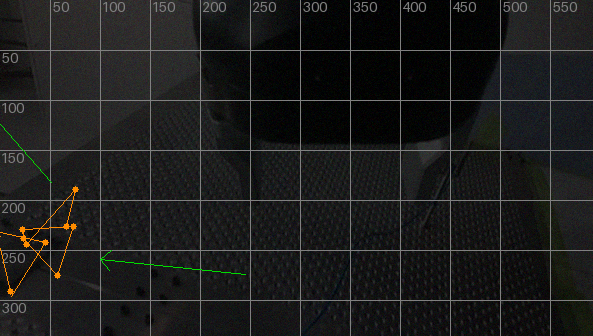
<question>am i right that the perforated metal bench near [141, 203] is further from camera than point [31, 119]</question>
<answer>no</answer>
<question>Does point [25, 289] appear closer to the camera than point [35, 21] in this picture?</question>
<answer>yes</answer>
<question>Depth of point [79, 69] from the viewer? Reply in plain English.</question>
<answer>From the viewpoint of this photo, point [79, 69] is 5.9 feet away.</answer>
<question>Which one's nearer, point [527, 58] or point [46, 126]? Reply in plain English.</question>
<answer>Checking point [527, 58] against point [46, 126], the one with less depth is point [527, 58].</answer>
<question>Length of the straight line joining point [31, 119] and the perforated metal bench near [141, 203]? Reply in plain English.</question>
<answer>A string stretched from point [31, 119] to the perforated metal bench near [141, 203] would measure 5.6 feet.</answer>
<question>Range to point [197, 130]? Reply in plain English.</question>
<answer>Point [197, 130] appears at a camera distance of 2.7 feet.</answer>
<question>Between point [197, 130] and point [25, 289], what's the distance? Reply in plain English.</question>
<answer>Straight-line distance, point [197, 130] to point [25, 289]: 1.4 feet.</answer>
